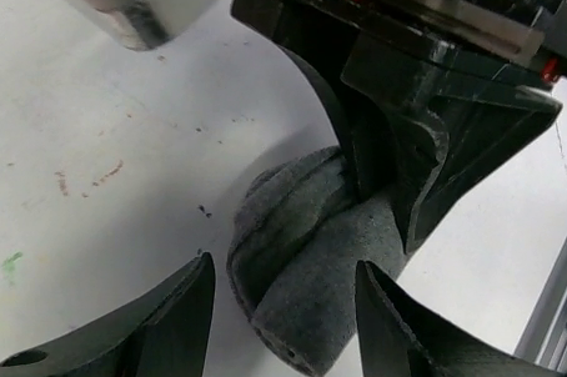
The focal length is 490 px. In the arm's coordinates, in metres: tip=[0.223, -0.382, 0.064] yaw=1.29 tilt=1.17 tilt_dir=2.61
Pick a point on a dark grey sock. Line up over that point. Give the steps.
Dark grey sock: at (302, 234)
Where the gripper would land: (235, 278)
Offset right in the image ≈ 0.023 m
Offset up in the image ≈ 0.018 m
Image right, in the arm's axes = (cos(yaw), sin(yaw)) = (cos(1.29), sin(1.29)) = (0.277, 0.961)
Image up, in the arm's axes = (-sin(yaw), cos(yaw)) = (-0.961, 0.277)
Move = offset right * image right + offset up * image up = 0.023 * (0.277, 0.961) + 0.018 * (-0.961, 0.277) = (-0.011, 0.027) m
Target = tip + move = (0.223, -0.382) + (-0.011, 0.027) = (0.212, -0.355) m
Distance to move = sqrt((-0.011)^2 + 0.027^2) = 0.029 m
Lined up to begin with (within 0.02 m)? 0.029 >= 0.02, so no
